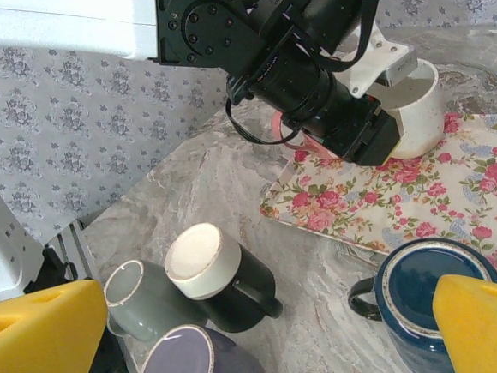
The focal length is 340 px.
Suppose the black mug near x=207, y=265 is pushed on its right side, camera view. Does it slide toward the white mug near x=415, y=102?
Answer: no
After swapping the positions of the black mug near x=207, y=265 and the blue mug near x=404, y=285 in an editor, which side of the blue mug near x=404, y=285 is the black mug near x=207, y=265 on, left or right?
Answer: right
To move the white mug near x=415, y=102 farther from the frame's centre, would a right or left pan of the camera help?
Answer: left
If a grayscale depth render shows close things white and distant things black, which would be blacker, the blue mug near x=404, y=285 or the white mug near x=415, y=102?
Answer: the white mug
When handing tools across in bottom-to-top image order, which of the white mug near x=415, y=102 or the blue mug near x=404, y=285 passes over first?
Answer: the blue mug
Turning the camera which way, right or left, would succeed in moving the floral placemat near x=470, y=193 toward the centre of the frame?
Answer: right
